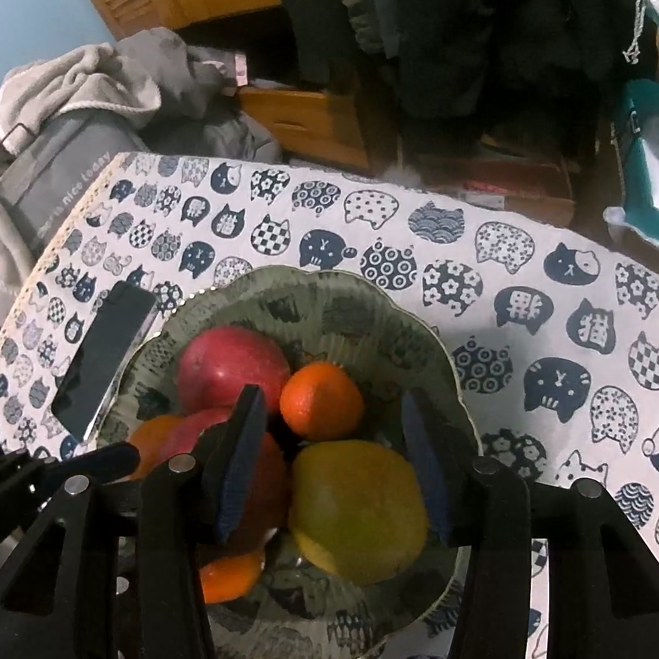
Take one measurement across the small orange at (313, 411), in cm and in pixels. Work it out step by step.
Actual size: about 4.4 cm
Edge pixels: (291, 430), (352, 379)
Apparent size = sqrt((352 - 291)^2 + (430 - 379)^2) = 80 px
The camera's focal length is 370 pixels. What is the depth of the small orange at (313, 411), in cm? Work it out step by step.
Depth = focal length * actual size / apparent size = 370 * 4.4 / 80 = 20.4 cm
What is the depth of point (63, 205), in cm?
40.7
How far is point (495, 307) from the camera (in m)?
0.219
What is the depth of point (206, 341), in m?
0.210
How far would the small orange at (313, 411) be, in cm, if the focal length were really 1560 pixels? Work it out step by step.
Depth = focal length * actual size / apparent size = 1560 * 4.4 / 80 = 85.8 cm
